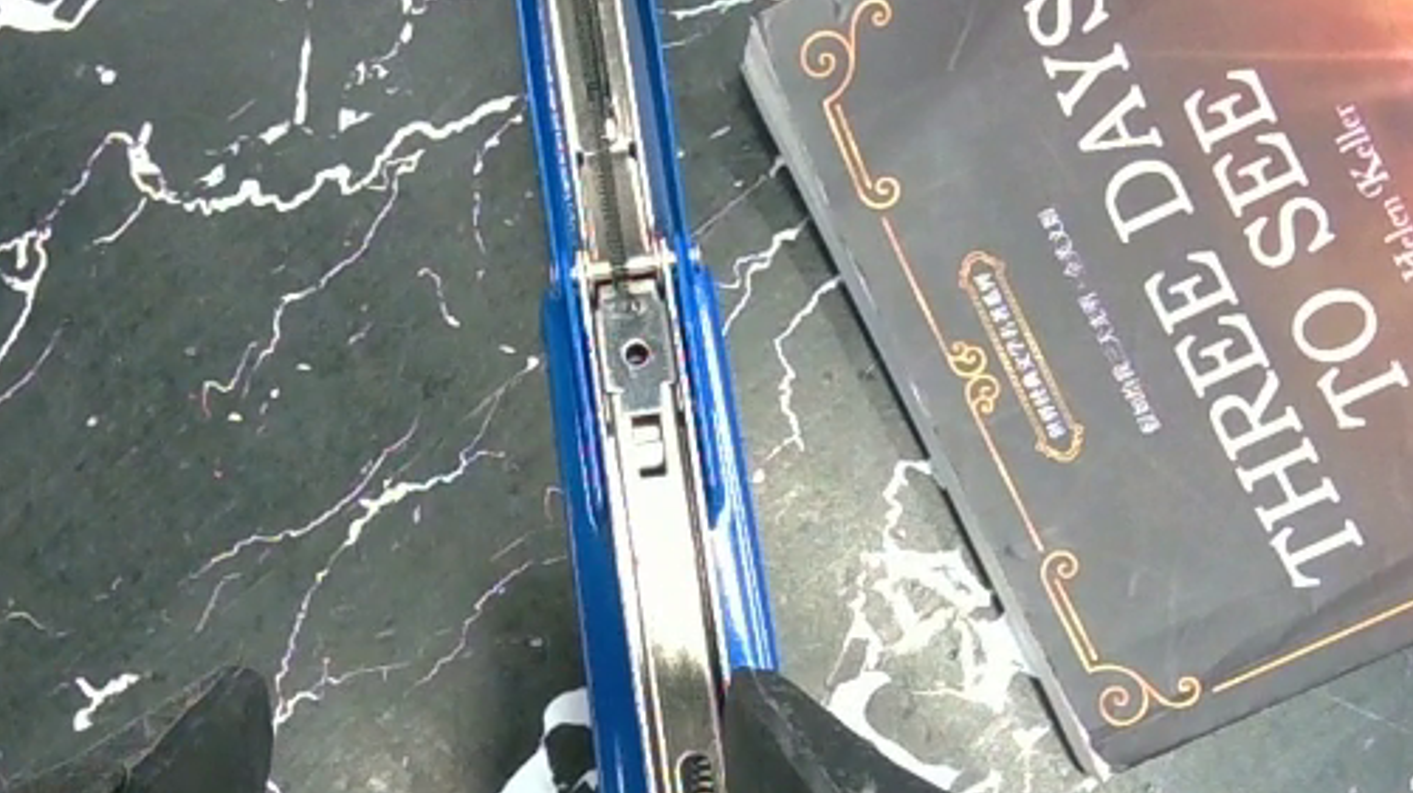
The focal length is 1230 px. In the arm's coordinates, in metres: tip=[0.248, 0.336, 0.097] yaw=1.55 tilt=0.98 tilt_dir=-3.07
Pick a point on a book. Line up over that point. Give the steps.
Book: at (1259, 142)
Spot straight below the gripper: (564, 687)
Gap right in the image ≈ 0.122 m
Gap up in the image ≈ 0.093 m
Image right, in the arm's axes = (cos(yaw), sin(yaw)) = (cos(1.55), sin(1.55)) = (0.021, 1.000)
Image up, in the arm's axes = (-sin(yaw), cos(yaw)) = (-1.000, 0.021)
Move = gap right × image right + gap up × image up = 0.122 × (0.021, 1.000) + 0.093 × (-1.000, 0.021) = (-0.090, 0.124) m
New position = tip + move = (0.248, 0.336) + (-0.090, 0.124) = (0.158, 0.460) m
Length of the move = √((-0.090)² + 0.124²) = 0.153 m
Lined up before the move (within 0.02 m)? 0.153 ≥ 0.02, so no
